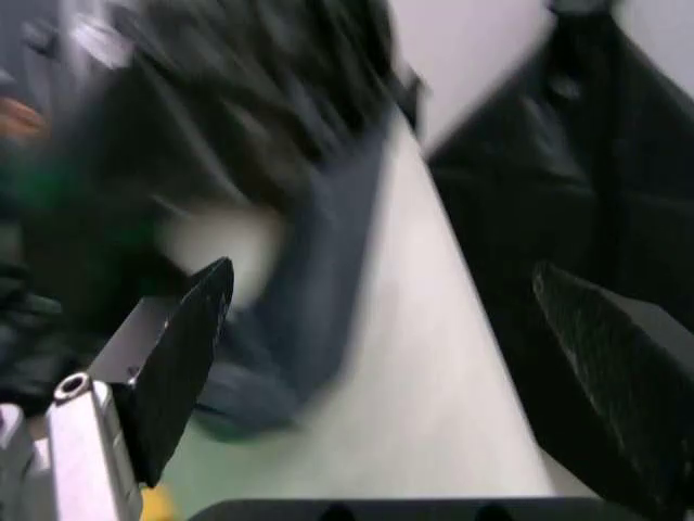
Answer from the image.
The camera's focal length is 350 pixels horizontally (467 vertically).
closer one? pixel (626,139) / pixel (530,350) pixel (626,139)
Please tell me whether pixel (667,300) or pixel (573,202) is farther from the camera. pixel (573,202)
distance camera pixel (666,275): approximately 307 mm
